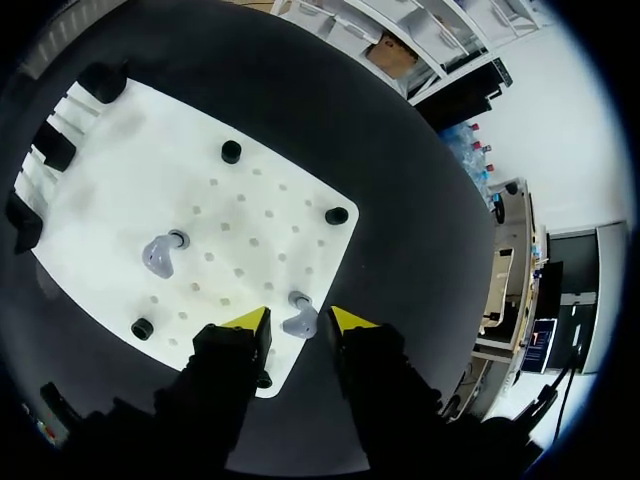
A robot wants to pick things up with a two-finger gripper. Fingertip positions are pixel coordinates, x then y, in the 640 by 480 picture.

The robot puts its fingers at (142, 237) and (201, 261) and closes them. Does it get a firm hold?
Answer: Yes

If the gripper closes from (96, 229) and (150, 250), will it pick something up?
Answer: No

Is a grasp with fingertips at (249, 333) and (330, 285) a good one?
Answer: Yes

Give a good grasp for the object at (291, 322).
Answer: [[244, 340], [335, 279]]

